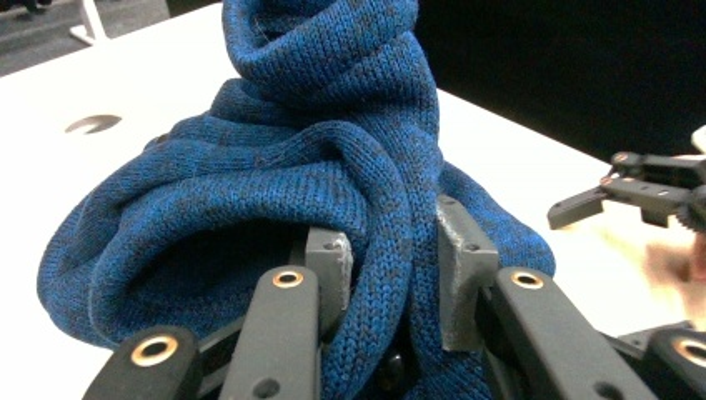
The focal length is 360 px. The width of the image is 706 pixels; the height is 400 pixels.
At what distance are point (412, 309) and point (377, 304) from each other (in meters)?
0.01

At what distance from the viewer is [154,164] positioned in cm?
9.5

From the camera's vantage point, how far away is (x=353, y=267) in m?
0.09

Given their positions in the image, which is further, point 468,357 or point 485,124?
point 485,124

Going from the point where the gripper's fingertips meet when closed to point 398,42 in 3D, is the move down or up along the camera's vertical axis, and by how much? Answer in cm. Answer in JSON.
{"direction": "up", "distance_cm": 4.8}

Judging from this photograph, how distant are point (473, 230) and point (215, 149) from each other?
71 millimetres

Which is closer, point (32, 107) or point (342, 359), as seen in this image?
point (342, 359)

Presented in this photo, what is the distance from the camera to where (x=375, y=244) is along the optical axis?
0.08 m

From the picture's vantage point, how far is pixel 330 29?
3.43 inches

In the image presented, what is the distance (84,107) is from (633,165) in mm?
425

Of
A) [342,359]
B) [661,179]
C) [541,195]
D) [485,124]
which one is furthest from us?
[485,124]

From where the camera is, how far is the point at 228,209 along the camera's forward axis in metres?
0.08

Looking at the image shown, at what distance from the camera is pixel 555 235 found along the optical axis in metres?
0.29

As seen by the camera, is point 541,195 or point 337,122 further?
point 541,195

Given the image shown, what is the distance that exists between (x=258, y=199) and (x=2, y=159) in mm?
263

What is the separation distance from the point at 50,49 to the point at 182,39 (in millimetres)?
1517

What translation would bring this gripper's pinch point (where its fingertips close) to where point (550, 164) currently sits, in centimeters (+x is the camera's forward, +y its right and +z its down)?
(24.1, 18.5, -4.3)

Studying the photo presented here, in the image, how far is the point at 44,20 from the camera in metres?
1.54

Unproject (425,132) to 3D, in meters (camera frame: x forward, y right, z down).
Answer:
(0.104, 0.021, -0.019)

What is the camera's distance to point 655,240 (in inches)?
12.02

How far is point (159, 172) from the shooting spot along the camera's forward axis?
94 millimetres

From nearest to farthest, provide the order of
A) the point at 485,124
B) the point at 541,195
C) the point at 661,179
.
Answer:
the point at 661,179 < the point at 541,195 < the point at 485,124

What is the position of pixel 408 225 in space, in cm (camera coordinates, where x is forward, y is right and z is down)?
(8.5, 1.3, 0.6)

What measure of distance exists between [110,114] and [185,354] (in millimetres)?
298

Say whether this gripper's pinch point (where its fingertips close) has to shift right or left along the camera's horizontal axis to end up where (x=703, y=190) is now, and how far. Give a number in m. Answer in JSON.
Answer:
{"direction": "right", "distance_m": 0.209}

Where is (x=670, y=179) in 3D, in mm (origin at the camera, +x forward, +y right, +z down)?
(251, 222, -15)

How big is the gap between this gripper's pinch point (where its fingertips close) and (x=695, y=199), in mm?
233
